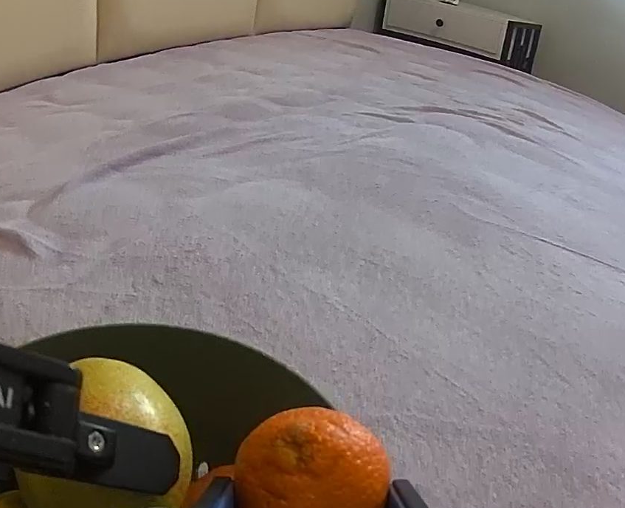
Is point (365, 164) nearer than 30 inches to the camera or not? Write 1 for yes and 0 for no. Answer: 1
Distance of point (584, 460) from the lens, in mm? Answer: approx. 284 millimeters
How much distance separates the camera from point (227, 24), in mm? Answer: approx. 1234 millimeters
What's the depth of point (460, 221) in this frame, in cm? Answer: approx. 53.1 centimeters
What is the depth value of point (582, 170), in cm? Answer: approx. 73.9 centimeters
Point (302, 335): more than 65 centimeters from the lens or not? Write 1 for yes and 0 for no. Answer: 0
